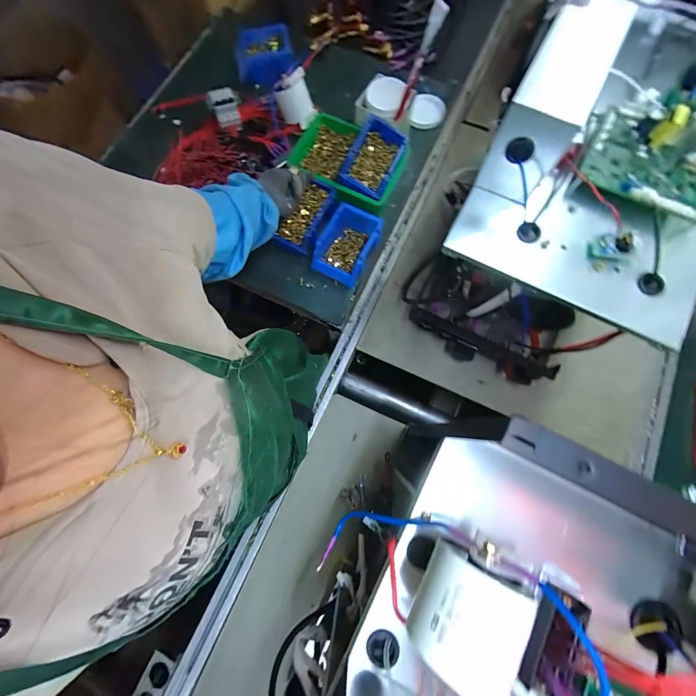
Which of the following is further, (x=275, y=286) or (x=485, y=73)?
(x=485, y=73)

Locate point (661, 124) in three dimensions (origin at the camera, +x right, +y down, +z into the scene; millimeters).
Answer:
(379, -270, 371)

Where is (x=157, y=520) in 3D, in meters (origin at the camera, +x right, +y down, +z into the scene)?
(-0.122, 0.111, 0.197)

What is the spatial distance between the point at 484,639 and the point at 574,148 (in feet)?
1.741

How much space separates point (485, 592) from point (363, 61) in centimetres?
125.6

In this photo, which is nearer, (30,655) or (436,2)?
(30,655)

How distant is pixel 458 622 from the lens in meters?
0.219

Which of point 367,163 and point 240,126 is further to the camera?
point 240,126

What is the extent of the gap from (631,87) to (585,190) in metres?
0.177

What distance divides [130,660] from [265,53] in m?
1.759

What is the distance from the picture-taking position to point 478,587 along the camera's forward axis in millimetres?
223

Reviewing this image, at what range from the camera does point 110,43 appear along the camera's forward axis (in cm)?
126.7

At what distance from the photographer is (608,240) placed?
1.186ft

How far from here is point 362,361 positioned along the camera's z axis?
1003mm

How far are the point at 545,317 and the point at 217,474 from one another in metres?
0.661

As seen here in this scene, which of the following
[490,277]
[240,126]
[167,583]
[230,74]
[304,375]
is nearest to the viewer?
[167,583]

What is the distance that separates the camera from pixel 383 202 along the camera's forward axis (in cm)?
68.2

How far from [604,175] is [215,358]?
0.489 metres

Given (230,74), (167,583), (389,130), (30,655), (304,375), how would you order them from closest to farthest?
(30,655) < (167,583) < (304,375) < (389,130) < (230,74)

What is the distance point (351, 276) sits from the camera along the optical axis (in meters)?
0.680

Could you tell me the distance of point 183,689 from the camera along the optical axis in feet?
1.795

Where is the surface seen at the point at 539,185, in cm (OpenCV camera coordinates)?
(23.6, -20.1, 37.9)

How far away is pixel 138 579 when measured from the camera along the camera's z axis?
0.187 m
